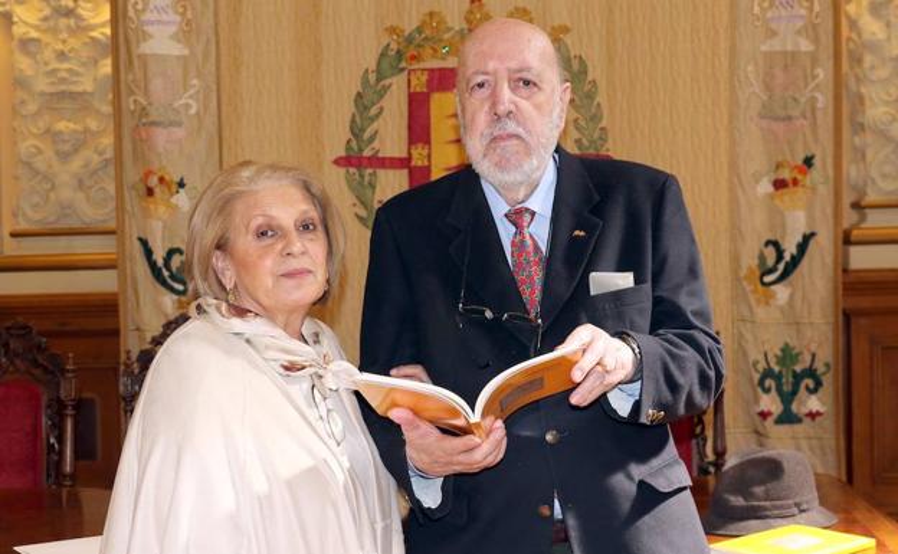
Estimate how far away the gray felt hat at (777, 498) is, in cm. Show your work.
Endpoints: (705, 530), (836, 517)
Real span ≈ 31.3 cm
Span in pixels = √((836 - 705)² + (530 - 517)²) = 132 px
Focal length ≈ 1270 px
Depth = focal length × real span / span in pixels = 1270 × 31.3 / 132 = 301.1 cm
